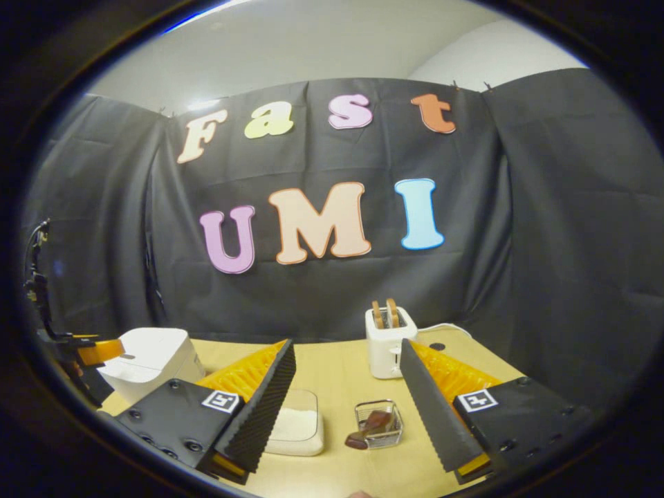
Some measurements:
1. What's the distance to the spot at pixel x=413, y=330 from the camera position? Answer in a sentence.
I'd estimate 0.481 metres.
2. What's the distance to the spot at pixel x=176, y=284 from the camera position? Answer in a sentence.
I'd estimate 0.858 metres.
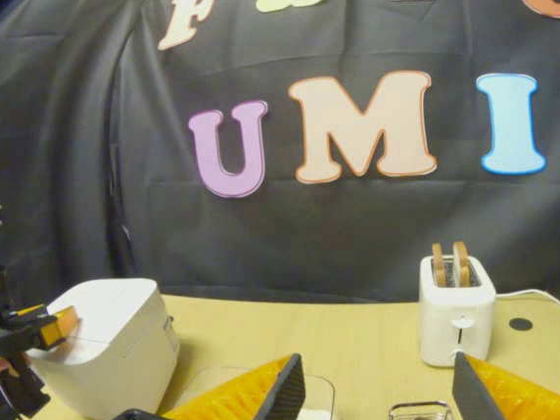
3. What's the distance to the spot at pixel x=490, y=348 from the camera position? Answer in a sentence.
I'd estimate 0.438 metres.
4. What's the distance to the spot at pixel x=372, y=419 from the camera position? Answer in a sentence.
I'd estimate 0.351 metres.
